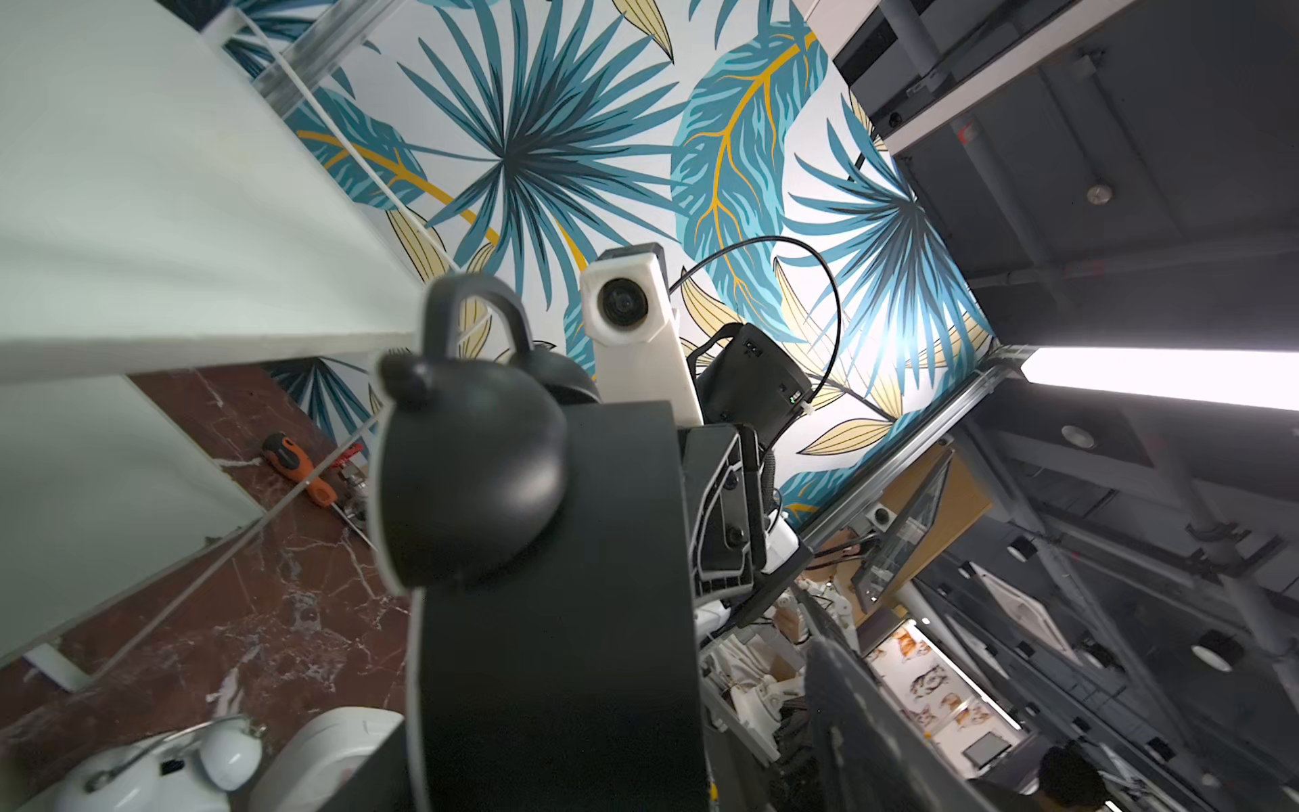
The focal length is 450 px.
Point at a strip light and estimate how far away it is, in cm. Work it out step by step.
Position in the image: (1159, 376)
Endpoints: (1159, 397), (1163, 348)
Size in the image = sqrt((1163 - 1159)**2 + (397 - 348)**2) = 49 px
Real size ~ 6.2 cm
Distance from the camera = focal length * real size / size in the image = 450 * 6.2 / 49 = 56.9 cm
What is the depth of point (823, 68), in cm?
70.2
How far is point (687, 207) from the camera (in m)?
0.71
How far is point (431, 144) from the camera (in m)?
0.68
